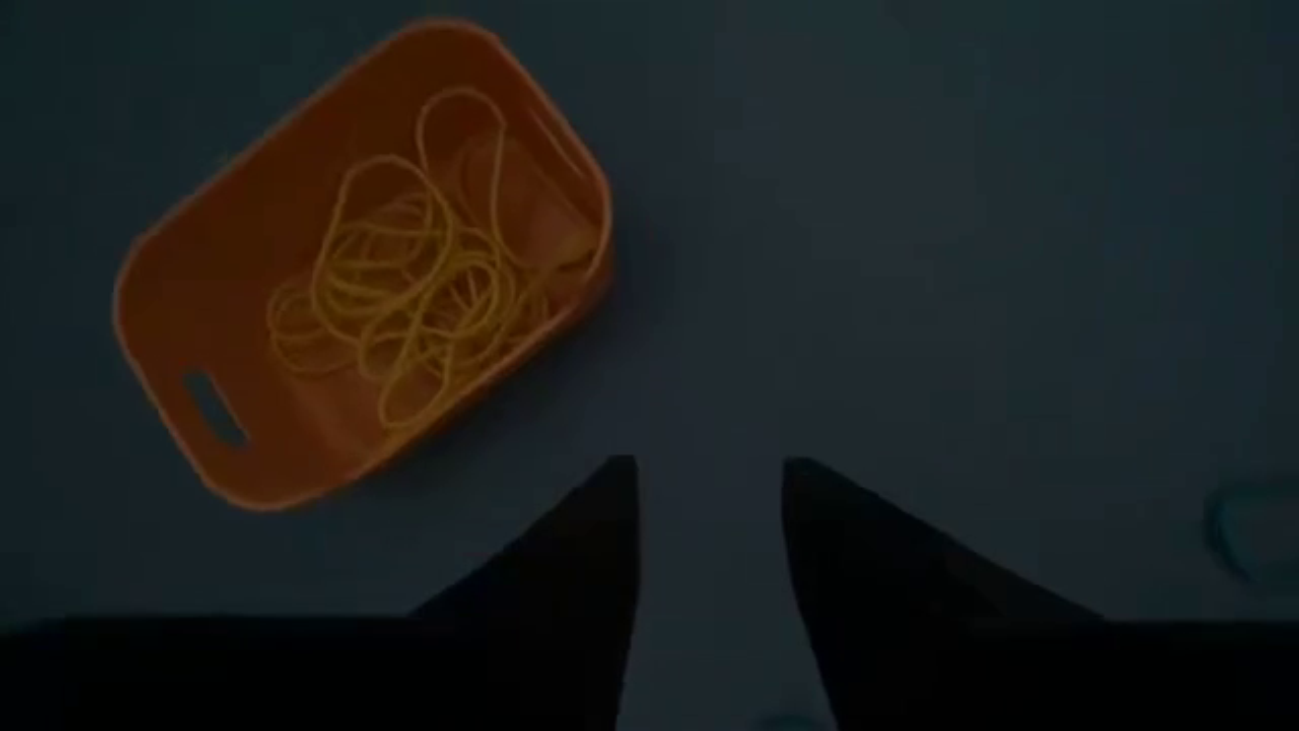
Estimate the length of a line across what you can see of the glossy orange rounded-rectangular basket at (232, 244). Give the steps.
Physical size ≈ 10.8 cm
Edge pixels: (258, 141), (468, 405)
Apparent size = √((468 − 258)² + (405 − 141)²) = 337 px
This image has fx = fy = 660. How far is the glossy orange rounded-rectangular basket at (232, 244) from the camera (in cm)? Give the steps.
Distance from the camera = focal length × physical size ÷ apparent size = 660 × 10.8 ÷ 337 = 21.2 cm
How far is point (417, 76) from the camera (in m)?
0.218
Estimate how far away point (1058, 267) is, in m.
0.234
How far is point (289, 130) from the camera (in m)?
0.209
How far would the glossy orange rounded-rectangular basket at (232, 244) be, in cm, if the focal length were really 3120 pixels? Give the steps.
Distance from the camera = focal length × physical size ÷ apparent size = 3120 × 10.8 ÷ 337 = 100.0 cm
